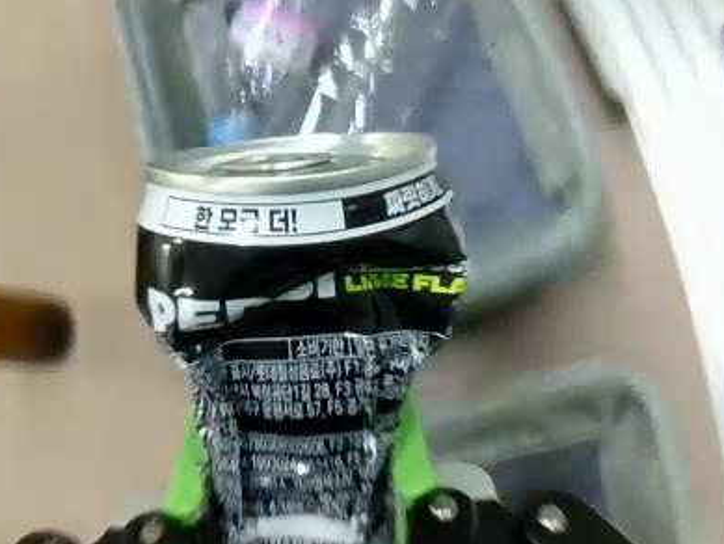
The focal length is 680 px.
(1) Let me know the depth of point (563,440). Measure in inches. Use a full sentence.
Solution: The camera is separated from point (563,440) by 14.0 inches.
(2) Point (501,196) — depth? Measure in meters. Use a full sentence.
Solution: From where the picture was taken, point (501,196) is about 0.387 meters away.
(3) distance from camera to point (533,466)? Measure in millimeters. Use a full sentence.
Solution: Point (533,466) lies at roughly 361 millimeters from the camera.
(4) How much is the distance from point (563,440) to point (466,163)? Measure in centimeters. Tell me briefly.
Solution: Straight-line distance, point (563,440) to point (466,163): 16.9 centimeters.
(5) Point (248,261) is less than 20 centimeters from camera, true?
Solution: Yes
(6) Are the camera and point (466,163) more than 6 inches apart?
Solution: Yes
